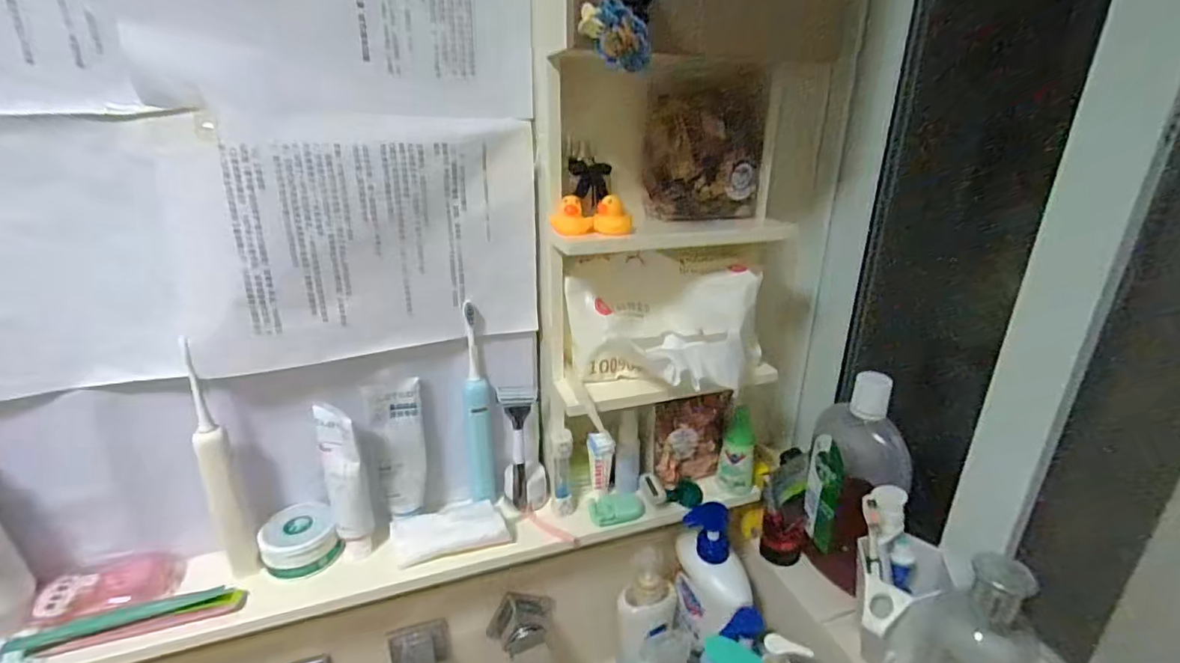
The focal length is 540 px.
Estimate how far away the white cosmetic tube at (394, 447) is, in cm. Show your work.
Endpoints: (391, 382), (413, 515)
Real size ≈ 13.4 cm
Size in the image = √((413 − 391)² + (515 − 382)²) = 135 px
Depth = focal length × real size ÷ size in the image = 540 × 13.4 ÷ 135 = 53.6 cm
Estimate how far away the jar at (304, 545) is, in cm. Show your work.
Endpoints: (258, 552), (336, 529)
Real size ≈ 7.8 cm
Size in the image = √((336 − 258)² + (552 − 529)²) = 81 px
Depth = focal length × real size ÷ size in the image = 540 × 7.8 ÷ 81 = 52.0 cm
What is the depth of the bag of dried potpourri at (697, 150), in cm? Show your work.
Endpoints: (702, 61), (702, 221)
Real size ≈ 15.2 cm
Size in the image = 221 − 61 = 160 px
Depth = focal length × real size ÷ size in the image = 540 × 15.2 ÷ 160 = 51.3 cm
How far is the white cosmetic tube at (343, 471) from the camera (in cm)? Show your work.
Endpoints: (329, 404), (359, 559)
Real size ≈ 15.0 cm
Size in the image = √((359 − 329)² + (559 − 404)²) = 158 px
Depth = focal length × real size ÷ size in the image = 540 × 15.0 ÷ 158 = 51.3 cm
